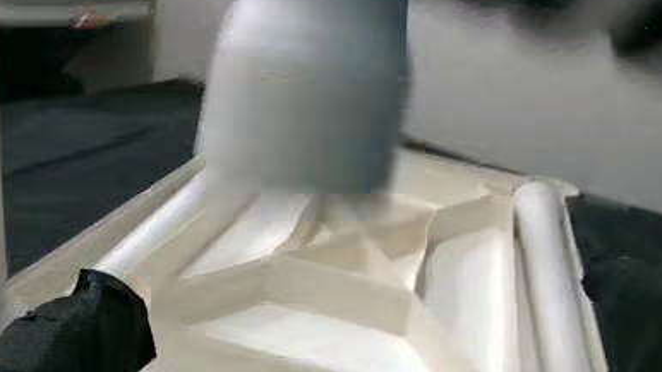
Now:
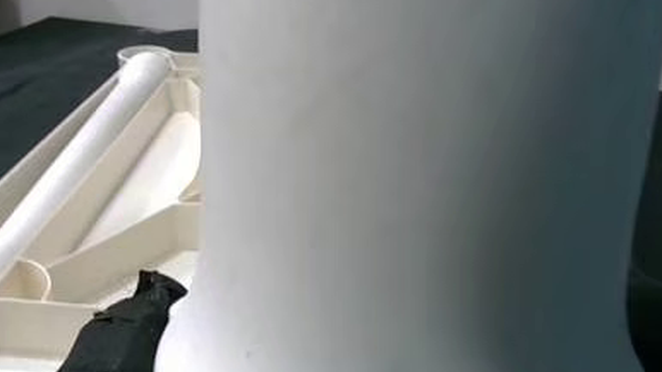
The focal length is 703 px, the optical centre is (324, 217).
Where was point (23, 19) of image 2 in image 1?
[154, 76]
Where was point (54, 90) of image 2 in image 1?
[173, 140]
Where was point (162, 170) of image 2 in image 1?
[257, 227]
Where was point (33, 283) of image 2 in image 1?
hidden
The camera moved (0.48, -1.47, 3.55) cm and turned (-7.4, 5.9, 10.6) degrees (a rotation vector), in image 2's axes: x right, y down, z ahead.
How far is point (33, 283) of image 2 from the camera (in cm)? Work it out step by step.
Same point in image 1: hidden, so can't triangulate
Estimated depth ≈ 36.2 cm
